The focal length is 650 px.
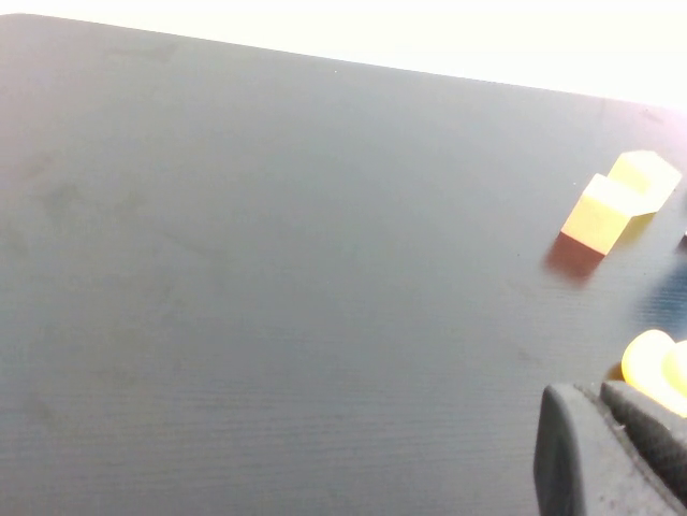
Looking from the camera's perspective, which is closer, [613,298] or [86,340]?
[86,340]

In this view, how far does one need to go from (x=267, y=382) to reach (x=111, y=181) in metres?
0.188

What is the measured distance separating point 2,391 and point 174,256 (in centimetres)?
11.9

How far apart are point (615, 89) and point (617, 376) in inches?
18.25

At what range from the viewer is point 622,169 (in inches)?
20.43

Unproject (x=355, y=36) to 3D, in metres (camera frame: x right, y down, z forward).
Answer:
(0.010, -0.225, 0.646)

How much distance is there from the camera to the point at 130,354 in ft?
1.049

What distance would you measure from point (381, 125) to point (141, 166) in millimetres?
208

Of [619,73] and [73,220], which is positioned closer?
[73,220]

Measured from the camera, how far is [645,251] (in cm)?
49.0

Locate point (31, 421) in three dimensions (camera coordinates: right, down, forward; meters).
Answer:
(-0.135, 0.068, 0.283)

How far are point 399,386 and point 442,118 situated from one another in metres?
0.322

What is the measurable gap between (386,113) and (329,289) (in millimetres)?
246

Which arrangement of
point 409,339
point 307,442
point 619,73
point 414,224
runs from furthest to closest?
1. point 619,73
2. point 414,224
3. point 409,339
4. point 307,442

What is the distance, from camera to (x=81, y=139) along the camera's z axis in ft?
1.472

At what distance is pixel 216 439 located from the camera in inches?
11.45

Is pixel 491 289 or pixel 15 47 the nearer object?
pixel 491 289

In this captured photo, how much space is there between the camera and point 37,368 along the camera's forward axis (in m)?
0.304

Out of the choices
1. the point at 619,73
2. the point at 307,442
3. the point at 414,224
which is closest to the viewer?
the point at 307,442

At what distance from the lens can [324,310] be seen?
14.38 inches

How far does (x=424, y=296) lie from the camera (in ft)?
1.286

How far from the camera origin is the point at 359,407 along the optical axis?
31.9cm

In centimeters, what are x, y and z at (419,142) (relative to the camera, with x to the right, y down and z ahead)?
(6.1, -10.1, 54.2)
